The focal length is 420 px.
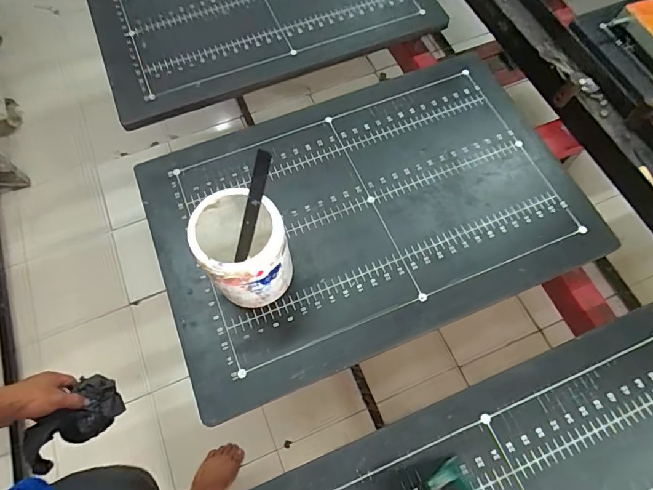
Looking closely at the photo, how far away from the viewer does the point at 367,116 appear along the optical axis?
0.684m

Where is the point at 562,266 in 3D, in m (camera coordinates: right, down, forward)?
(0.320, 0.029, 0.572)

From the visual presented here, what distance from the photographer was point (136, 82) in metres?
0.759

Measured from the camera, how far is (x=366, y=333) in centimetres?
54.0

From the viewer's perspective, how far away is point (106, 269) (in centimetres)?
174.4

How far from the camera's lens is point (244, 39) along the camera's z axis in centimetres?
75.1

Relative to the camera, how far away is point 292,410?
1295mm

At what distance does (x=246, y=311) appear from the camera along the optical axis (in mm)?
554

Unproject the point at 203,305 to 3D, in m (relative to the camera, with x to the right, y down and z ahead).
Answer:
(-0.163, 0.080, 0.559)

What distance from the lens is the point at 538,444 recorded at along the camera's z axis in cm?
48.7

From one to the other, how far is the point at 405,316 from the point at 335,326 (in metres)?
0.092

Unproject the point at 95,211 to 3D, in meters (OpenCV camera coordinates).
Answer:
(-0.940, -0.136, 1.718)

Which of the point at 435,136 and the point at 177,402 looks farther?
the point at 177,402

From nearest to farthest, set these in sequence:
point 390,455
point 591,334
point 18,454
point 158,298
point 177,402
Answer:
point 390,455
point 591,334
point 18,454
point 177,402
point 158,298

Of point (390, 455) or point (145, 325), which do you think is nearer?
point (390, 455)

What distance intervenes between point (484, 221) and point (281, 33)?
1.589 feet

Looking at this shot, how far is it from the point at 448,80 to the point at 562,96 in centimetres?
17.6

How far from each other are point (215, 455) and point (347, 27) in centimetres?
118.8

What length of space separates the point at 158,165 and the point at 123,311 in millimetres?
1046

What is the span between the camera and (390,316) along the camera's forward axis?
54.7 cm

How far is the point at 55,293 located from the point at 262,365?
161.0 centimetres

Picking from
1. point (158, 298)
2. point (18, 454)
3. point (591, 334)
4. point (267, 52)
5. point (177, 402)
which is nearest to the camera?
point (591, 334)
